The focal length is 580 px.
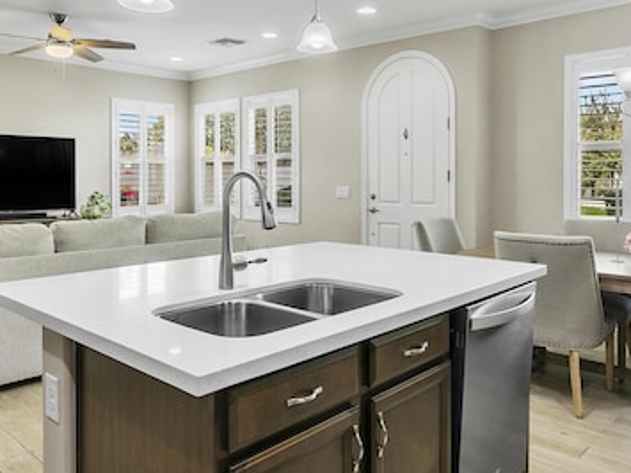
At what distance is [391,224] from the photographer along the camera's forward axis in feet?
19.8

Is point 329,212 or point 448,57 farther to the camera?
point 329,212

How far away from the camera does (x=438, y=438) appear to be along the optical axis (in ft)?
6.18

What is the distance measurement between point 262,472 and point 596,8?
4964 millimetres

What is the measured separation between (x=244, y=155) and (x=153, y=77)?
5.52 feet

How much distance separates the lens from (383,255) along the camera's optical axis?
2.70 meters

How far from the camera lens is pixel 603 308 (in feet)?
11.4

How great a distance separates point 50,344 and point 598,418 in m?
2.91

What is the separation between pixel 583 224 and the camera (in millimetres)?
4392

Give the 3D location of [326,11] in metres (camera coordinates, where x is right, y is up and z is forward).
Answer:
(0.08, 1.97, 5.11)

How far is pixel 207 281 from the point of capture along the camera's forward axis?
200 centimetres

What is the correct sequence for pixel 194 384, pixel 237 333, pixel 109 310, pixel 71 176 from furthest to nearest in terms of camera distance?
pixel 71 176
pixel 237 333
pixel 109 310
pixel 194 384

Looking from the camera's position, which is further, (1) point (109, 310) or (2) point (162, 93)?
(2) point (162, 93)

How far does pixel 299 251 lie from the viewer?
2.82 metres

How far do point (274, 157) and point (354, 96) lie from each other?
1.37 metres

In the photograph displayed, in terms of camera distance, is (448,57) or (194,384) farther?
(448,57)

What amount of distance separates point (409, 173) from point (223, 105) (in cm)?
300

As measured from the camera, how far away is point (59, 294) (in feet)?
5.64

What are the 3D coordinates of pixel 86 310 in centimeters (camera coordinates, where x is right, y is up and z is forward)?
(-62, -20, 152)

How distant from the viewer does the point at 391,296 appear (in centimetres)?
189

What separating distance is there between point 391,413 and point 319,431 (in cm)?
32

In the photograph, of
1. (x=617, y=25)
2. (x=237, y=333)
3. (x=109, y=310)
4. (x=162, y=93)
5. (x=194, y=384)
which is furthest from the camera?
(x=162, y=93)

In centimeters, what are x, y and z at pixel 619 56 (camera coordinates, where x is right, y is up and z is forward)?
(240, 144, 482)
